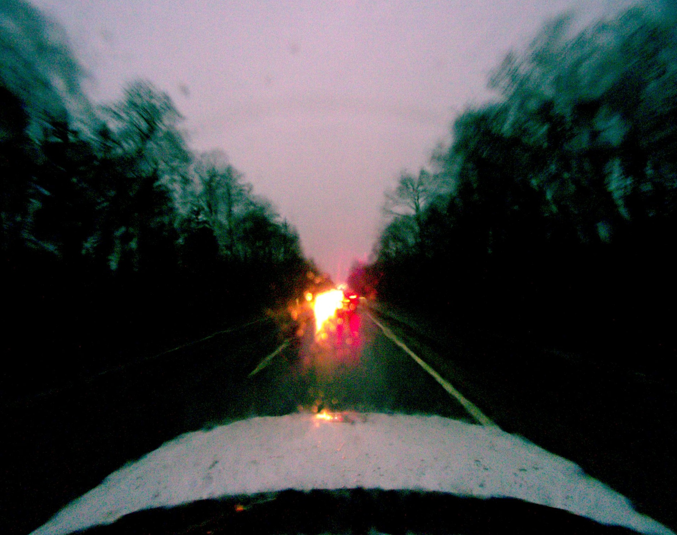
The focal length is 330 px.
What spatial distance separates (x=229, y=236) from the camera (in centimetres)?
4232

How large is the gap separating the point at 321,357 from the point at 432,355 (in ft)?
8.62

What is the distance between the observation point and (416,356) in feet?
24.2

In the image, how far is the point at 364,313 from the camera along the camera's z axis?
23881 millimetres

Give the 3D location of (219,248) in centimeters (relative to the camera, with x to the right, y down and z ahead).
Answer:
(-1393, -214, 3916)

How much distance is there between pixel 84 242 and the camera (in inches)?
679

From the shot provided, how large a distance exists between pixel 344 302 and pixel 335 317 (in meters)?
1.25

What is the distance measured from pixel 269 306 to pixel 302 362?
39.5 meters

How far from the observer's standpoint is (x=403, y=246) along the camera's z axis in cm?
5797

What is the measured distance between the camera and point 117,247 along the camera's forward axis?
1771 cm

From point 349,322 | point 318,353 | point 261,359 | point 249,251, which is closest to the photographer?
point 261,359

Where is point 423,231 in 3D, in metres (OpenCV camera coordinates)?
(9.03, -3.64, 34.98)

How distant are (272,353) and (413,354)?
11.1ft

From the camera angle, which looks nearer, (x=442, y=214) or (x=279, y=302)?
(x=442, y=214)

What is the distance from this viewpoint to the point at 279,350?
8580 mm

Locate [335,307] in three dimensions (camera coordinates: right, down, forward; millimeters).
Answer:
(-154, 2932, 24032)

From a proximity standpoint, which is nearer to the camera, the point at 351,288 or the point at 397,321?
the point at 397,321

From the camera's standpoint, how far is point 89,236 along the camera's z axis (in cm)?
1647

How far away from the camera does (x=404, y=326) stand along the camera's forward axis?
46.1 ft

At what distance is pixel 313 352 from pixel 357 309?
16.1 metres

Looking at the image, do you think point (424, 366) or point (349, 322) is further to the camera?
point (349, 322)

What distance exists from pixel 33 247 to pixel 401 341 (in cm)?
2015

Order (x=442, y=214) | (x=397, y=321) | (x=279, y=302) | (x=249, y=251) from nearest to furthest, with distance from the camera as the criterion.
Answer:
(x=397, y=321)
(x=442, y=214)
(x=249, y=251)
(x=279, y=302)
